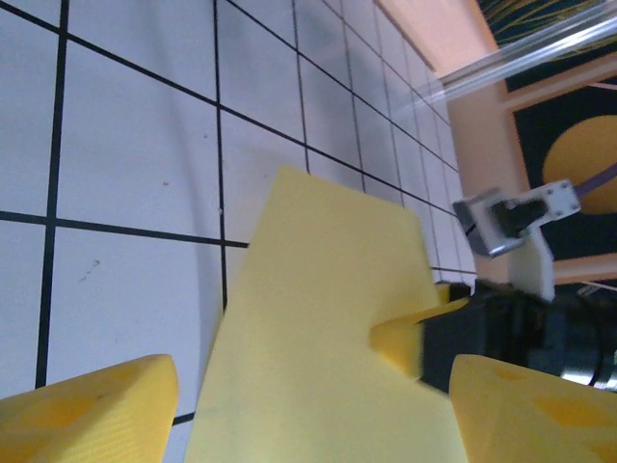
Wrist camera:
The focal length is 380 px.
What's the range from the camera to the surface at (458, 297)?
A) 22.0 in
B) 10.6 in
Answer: B) 10.6 in
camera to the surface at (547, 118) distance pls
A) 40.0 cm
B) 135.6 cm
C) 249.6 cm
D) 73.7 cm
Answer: D) 73.7 cm
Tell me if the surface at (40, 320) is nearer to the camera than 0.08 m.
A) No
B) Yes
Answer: A) No
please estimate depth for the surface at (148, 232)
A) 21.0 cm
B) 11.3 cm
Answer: A) 21.0 cm
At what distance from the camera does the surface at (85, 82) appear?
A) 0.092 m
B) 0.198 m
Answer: B) 0.198 m
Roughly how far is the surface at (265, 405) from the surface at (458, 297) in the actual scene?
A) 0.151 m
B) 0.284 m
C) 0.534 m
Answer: A) 0.151 m
